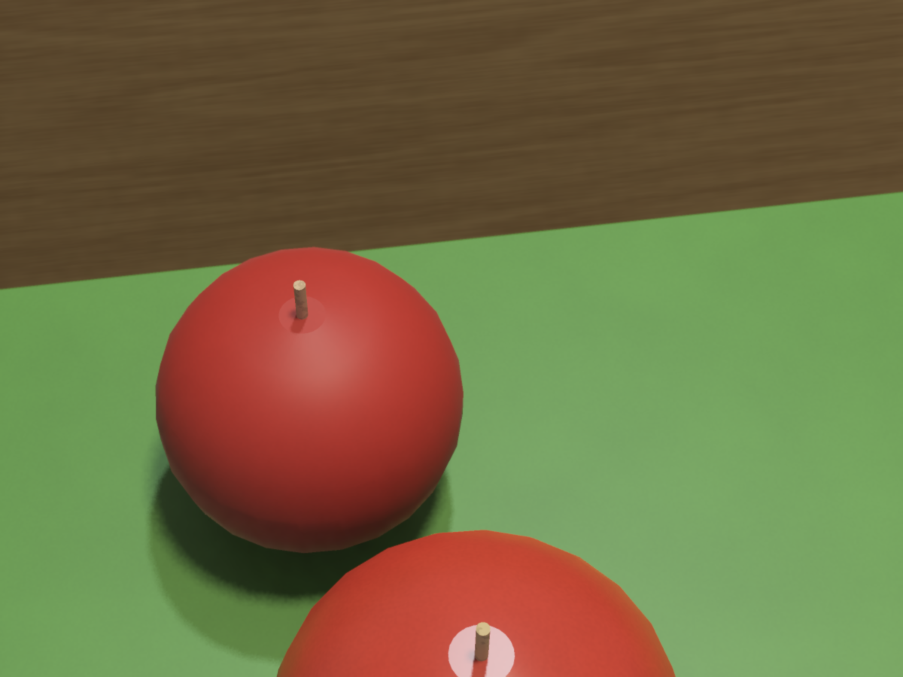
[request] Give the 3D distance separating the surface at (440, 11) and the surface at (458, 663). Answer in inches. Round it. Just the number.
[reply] 16
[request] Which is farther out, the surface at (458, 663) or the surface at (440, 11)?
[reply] surface at (440, 11)
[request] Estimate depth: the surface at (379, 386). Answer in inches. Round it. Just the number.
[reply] 14
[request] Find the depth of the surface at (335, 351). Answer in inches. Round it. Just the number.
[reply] 14
